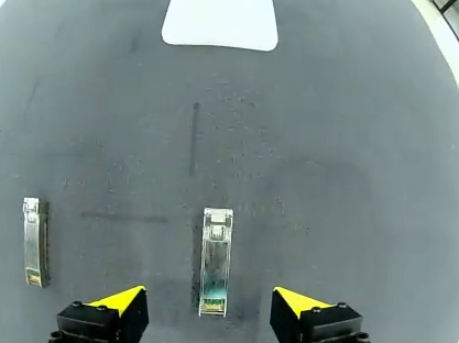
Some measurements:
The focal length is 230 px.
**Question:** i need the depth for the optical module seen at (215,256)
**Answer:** 11.4 centimetres

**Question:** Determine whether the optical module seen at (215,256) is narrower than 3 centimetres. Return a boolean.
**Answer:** true

